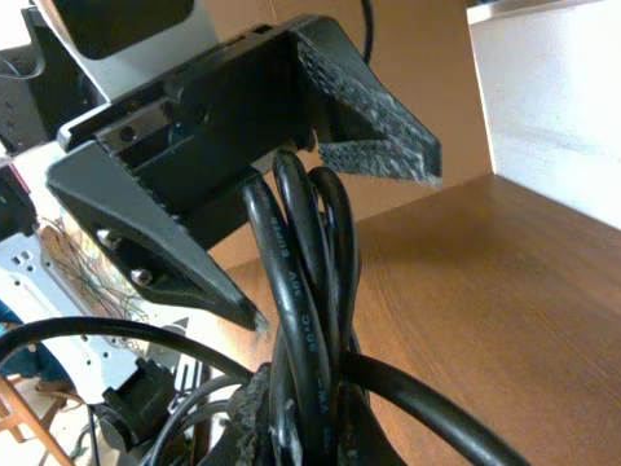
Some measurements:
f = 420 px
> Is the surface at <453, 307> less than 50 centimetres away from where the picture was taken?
No.
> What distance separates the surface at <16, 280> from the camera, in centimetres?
43.6 centimetres.
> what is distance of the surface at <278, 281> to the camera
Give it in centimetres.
8.5 centimetres.
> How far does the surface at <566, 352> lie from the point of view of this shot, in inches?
20.8 inches.
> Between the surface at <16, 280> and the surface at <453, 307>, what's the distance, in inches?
23.2 inches.
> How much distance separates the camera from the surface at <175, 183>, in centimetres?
16.7 centimetres.
